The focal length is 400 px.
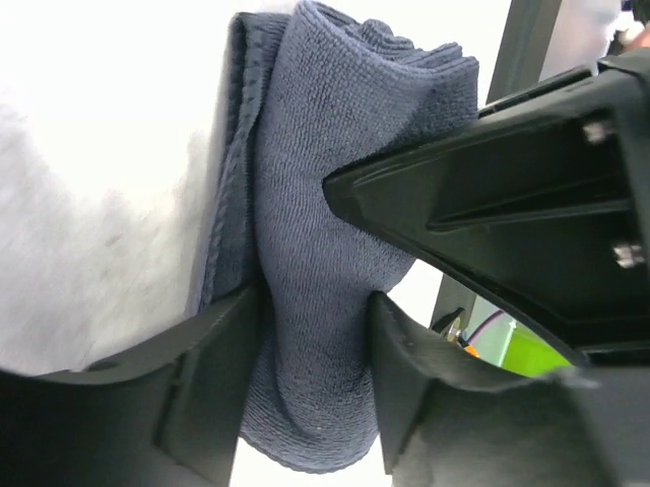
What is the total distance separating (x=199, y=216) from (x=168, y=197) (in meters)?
0.01

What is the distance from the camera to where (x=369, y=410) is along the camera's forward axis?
0.15 meters

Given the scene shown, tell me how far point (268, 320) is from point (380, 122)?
3.37 inches

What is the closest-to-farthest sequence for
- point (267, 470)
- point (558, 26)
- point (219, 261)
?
point (219, 261) < point (267, 470) < point (558, 26)

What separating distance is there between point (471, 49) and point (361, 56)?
7.20 inches

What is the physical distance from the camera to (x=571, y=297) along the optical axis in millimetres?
105

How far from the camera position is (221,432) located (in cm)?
10.3

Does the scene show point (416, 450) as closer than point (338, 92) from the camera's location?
Yes

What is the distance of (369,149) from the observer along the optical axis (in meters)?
0.11

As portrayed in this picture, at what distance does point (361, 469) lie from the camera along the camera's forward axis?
1.098 ft

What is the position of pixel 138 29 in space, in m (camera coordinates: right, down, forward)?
(-0.044, -0.052, 0.094)

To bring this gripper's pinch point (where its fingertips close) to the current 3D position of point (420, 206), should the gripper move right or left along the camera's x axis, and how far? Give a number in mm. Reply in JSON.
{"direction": "right", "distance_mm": 32}

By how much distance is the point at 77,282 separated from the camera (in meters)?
0.10

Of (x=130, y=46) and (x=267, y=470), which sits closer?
(x=130, y=46)

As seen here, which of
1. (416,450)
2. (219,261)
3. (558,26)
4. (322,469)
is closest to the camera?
(416,450)

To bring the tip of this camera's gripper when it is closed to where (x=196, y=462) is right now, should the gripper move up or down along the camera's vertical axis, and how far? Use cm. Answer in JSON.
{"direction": "down", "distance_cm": 2.9}

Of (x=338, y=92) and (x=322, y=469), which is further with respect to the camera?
(x=322, y=469)

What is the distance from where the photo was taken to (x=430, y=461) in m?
0.06

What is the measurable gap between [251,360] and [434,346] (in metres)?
0.08

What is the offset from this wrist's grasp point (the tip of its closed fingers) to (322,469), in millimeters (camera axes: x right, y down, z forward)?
(5, 68, 3)

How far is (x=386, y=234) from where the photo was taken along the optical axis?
0.12 meters

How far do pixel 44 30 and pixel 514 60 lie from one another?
1.070 ft

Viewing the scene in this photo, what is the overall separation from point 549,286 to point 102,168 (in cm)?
12.0

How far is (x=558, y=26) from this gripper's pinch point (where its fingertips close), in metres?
0.40

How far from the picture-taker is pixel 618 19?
63.5cm

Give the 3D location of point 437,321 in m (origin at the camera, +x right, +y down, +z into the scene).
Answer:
(0.106, 0.068, 0.370)

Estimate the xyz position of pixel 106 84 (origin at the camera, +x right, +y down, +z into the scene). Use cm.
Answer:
(-5.1, -3.8, 9.3)
